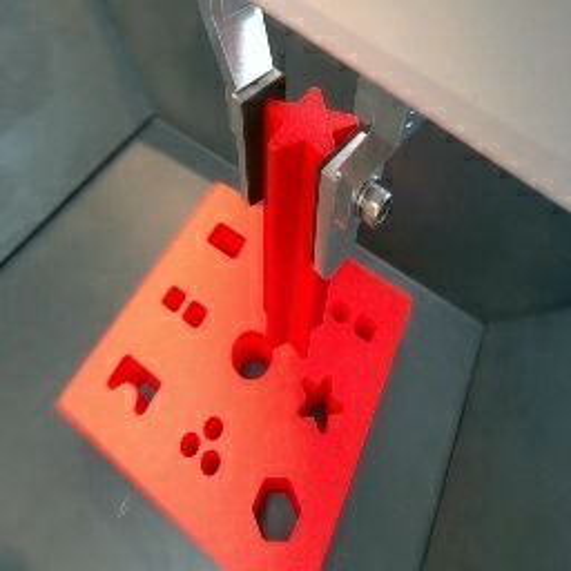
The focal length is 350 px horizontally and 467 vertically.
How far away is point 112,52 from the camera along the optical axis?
0.48 meters

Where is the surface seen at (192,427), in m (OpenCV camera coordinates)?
(-0.070, 0.086, 0.281)

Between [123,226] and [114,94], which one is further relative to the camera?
[114,94]

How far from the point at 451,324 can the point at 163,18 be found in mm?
441

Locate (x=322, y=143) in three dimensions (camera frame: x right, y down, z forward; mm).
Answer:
(15, -37, 120)

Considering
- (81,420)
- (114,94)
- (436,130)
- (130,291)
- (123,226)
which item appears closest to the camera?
(81,420)

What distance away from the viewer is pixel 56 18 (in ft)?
1.46

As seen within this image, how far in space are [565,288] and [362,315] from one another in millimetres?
184

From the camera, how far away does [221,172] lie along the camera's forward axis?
0.47m

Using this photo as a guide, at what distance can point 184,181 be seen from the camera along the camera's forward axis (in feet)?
1.52

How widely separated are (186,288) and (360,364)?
0.560 ft

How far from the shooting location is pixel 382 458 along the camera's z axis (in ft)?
1.05

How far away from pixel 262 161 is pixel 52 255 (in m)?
0.37

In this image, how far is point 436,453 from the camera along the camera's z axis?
324mm

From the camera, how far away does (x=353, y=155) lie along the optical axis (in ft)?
0.35

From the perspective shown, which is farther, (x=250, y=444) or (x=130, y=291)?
(x=130, y=291)

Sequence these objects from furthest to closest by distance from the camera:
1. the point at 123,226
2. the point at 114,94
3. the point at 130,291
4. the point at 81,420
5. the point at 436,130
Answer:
the point at 114,94 → the point at 123,226 → the point at 130,291 → the point at 436,130 → the point at 81,420

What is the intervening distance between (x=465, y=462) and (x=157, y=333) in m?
0.29

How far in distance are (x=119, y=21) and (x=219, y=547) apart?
19.81 inches

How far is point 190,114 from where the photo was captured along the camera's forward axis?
479 millimetres

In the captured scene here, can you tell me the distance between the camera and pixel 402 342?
1.218ft

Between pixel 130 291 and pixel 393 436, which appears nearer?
pixel 393 436

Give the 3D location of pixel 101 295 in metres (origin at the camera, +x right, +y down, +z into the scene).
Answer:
(-0.199, 0.009, 0.388)
